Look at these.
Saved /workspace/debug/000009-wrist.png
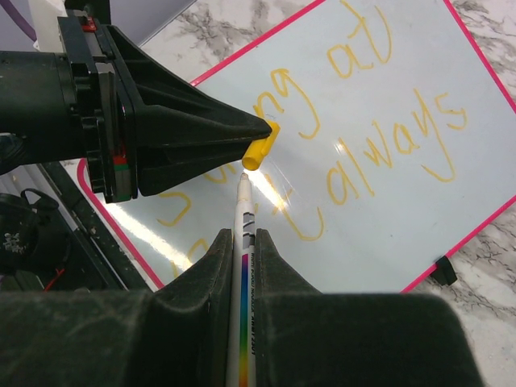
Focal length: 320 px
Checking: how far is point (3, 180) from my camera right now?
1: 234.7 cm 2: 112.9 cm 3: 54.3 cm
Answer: 3
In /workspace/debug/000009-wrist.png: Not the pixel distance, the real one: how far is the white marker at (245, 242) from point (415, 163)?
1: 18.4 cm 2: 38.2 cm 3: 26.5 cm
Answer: 3
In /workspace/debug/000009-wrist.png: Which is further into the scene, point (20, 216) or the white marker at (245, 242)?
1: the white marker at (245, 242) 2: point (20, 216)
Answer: 2
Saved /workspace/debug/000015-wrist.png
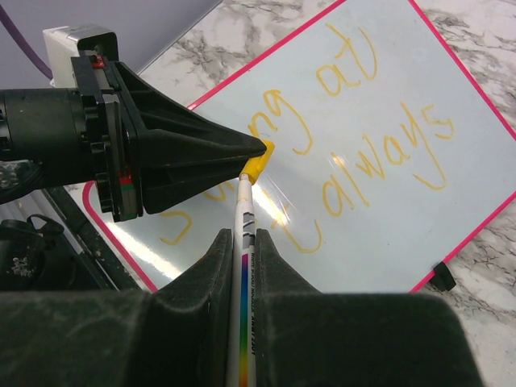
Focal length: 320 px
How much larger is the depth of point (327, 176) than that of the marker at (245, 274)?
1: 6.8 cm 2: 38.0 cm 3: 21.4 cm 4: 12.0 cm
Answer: 3
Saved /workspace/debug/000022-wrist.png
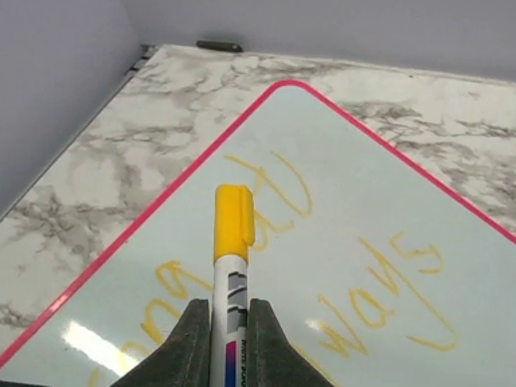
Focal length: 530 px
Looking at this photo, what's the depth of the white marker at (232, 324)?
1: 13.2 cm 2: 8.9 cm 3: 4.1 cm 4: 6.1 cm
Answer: 1
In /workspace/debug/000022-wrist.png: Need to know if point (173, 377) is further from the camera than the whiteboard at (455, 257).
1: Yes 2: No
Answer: 2
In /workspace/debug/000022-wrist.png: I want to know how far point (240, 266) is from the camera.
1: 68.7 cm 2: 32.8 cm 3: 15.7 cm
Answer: 3
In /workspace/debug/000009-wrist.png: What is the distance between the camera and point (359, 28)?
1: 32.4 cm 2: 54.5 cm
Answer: 1
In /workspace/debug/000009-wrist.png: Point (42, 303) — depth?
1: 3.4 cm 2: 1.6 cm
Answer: 1
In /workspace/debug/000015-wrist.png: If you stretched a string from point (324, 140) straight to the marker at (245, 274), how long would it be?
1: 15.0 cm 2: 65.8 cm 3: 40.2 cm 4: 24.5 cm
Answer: 4
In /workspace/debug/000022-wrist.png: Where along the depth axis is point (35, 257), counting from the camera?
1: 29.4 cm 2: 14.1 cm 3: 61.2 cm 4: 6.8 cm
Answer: 3
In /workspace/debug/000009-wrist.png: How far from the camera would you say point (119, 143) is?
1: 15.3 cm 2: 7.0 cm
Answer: 1
